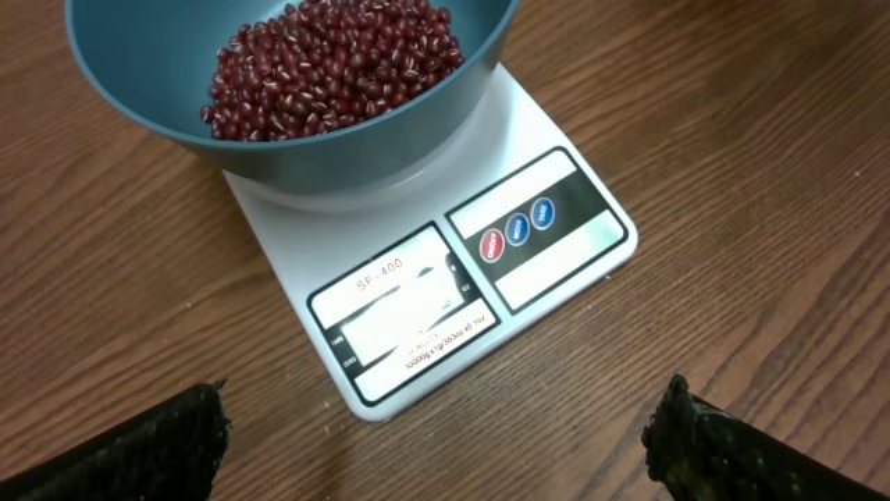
**Before grasping the bowl located at column 146, row 42, what lateral and vertical alignment move is needed? Answer in a sentence.**
Getting the TCP in line with the bowl located at column 146, row 42 takes 125 millimeters to the left and 69 millimeters up.

**How far are the tips of the gripper jaws from the display located at column 403, row 311? Reply in plain English.**
Straight-line range from the fingertips to the display located at column 403, row 311: 105 millimeters.

**Tell me the sideways distance I'd have to cover to line up with the scale located at column 427, row 259. Answer in a sentence.**
With respect to the gripper tips, the lateral displacement of the scale located at column 427, row 259 is 8 millimeters to the left.

